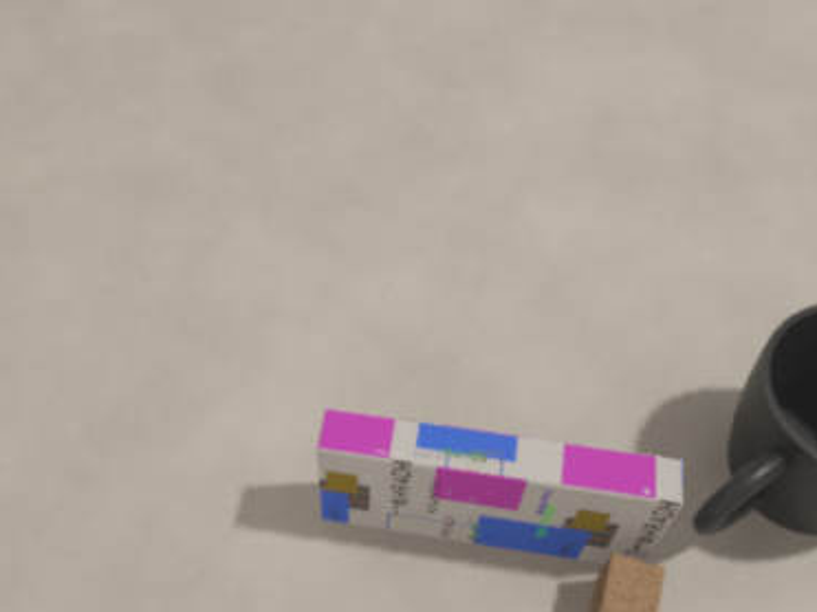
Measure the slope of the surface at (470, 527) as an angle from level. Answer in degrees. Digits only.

90

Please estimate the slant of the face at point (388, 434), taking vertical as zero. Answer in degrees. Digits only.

90

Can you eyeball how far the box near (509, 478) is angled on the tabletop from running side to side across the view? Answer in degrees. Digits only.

8

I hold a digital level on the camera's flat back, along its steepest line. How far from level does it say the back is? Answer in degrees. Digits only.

36

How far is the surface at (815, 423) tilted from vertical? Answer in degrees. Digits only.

90

